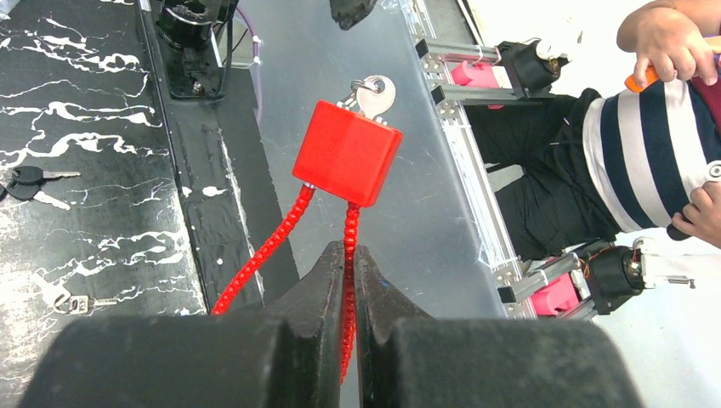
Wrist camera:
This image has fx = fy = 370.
Query: Width of the red lock located at [349, 148] please. Roughly is fine. Say it as you would aloud.
Result: three centimetres
Query: Give me the depth of the red lock located at [349, 148]. Roughly is fine. Say it as you would aloud.
Result: thirteen centimetres
Query: Please compute the straight-line distance between the silver key located at [374, 99] and the red lock located at [349, 148]. Roughly is fine. Say it as you would aloud.
Result: two centimetres
